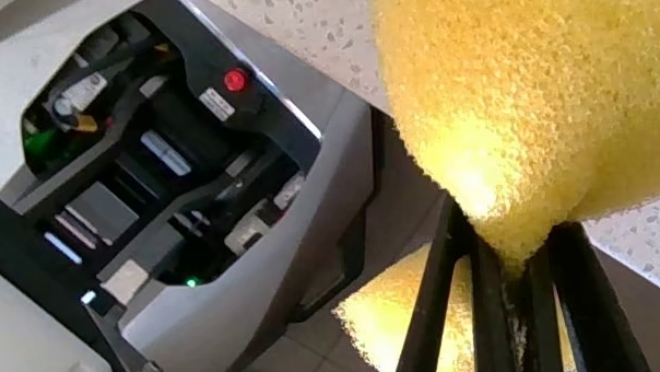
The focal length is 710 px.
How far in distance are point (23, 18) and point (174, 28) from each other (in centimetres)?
20.0

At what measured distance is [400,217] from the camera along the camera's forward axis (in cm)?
107.1

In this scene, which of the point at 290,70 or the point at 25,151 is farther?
the point at 25,151

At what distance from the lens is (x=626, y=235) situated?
0.248 meters

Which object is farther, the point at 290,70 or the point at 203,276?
the point at 203,276

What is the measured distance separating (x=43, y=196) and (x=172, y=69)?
22.9 centimetres

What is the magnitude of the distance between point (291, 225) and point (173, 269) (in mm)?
265

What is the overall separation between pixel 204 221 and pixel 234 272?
156 millimetres

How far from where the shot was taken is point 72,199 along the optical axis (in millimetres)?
909

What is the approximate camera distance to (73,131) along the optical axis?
101.5cm

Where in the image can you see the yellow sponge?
[578,41]

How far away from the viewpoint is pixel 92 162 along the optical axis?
914 mm

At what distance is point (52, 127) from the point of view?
3.339 feet

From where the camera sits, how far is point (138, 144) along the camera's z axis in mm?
963

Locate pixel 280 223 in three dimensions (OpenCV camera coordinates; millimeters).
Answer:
(-63, 52, 978)

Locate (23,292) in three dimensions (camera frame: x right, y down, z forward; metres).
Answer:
(-0.142, 0.051, 0.354)

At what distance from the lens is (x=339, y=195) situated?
96.1cm
